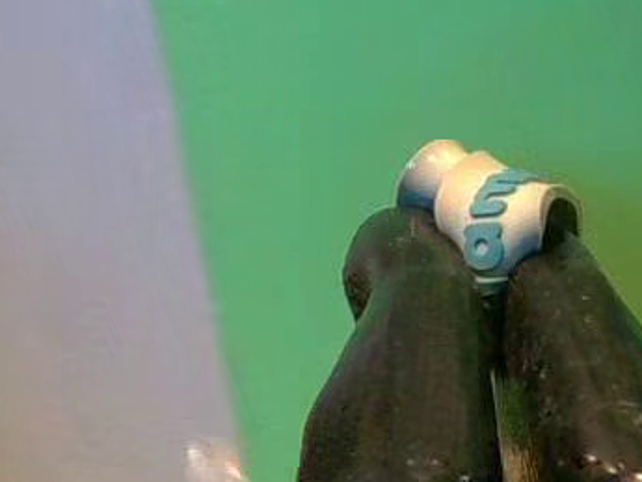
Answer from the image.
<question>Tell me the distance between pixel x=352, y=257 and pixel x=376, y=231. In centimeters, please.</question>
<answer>0.5 cm</answer>
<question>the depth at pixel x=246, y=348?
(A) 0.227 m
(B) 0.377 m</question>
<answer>A</answer>
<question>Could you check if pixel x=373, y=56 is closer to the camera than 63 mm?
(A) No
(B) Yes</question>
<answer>A</answer>
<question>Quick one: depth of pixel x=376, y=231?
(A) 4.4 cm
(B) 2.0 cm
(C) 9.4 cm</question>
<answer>C</answer>
